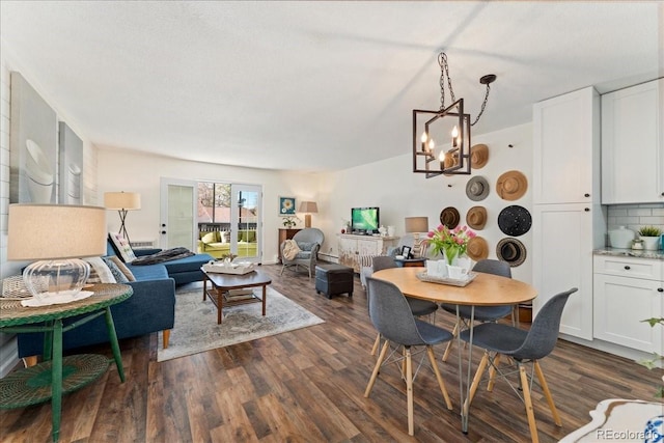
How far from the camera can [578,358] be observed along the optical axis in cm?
232

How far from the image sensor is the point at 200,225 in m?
7.00

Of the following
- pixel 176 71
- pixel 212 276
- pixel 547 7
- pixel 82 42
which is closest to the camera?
pixel 547 7

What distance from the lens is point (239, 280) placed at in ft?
10.2

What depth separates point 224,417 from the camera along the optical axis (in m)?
1.61

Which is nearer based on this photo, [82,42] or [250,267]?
[82,42]

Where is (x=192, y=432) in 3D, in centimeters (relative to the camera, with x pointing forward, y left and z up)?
(149, 79, -119)

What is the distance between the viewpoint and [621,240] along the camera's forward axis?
2551mm

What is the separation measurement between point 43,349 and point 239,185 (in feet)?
16.1

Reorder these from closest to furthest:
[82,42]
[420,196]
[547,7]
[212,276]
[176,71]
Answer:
[547,7] → [82,42] → [176,71] → [212,276] → [420,196]

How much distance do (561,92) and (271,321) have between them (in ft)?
12.8

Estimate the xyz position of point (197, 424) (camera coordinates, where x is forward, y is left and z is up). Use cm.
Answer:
(154, 79, -119)

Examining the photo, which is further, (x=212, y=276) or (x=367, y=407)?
(x=212, y=276)

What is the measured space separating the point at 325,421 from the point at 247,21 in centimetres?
253

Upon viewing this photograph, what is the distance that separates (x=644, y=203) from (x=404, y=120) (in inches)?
98.5

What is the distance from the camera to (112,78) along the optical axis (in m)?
2.39

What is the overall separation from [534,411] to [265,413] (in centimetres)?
170

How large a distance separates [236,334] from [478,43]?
328 centimetres

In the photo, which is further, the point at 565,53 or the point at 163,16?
the point at 565,53

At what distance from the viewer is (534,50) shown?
1949 millimetres

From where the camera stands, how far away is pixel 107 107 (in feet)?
9.89

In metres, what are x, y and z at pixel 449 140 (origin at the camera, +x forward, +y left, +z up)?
(4.28, -1.91, 1.31)

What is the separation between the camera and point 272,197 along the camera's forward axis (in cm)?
693
